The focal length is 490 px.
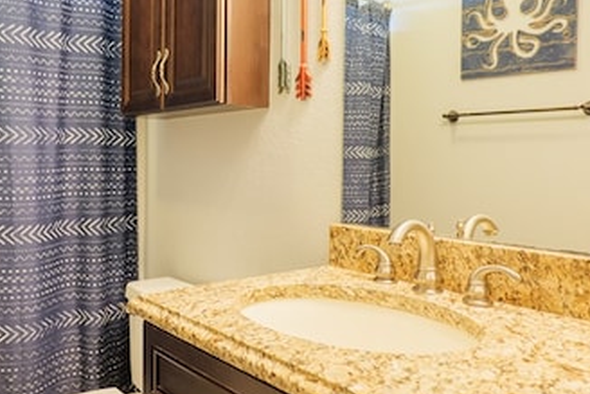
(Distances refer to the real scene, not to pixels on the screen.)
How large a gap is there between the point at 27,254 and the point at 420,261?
1.32m

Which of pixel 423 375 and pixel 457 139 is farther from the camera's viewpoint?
pixel 457 139

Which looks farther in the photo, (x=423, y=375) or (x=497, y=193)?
(x=497, y=193)

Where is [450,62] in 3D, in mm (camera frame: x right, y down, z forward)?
(343, -311, 1176)

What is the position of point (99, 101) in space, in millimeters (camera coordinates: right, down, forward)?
(-759, -370, 1793)

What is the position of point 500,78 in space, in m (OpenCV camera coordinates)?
(0.42, -0.25, 1.10)

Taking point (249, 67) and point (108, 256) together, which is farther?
point (108, 256)

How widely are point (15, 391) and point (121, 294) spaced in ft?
1.62

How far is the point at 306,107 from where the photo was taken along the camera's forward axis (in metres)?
1.40

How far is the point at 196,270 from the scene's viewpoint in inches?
70.9

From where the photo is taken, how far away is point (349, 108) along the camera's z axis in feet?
4.39

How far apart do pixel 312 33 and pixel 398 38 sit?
0.24 meters

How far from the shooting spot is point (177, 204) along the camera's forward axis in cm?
187

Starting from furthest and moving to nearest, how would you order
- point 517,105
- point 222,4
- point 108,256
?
1. point 108,256
2. point 222,4
3. point 517,105

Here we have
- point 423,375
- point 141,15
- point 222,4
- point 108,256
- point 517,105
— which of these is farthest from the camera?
point 108,256

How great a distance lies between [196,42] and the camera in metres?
1.35

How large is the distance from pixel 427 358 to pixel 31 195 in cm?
146

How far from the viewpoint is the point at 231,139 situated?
5.31 ft

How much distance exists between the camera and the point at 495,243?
3.63 feet

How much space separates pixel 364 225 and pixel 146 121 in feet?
3.68

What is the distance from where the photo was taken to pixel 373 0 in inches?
50.3

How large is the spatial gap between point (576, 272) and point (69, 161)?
1.56 metres

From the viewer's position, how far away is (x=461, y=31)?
45.1 inches
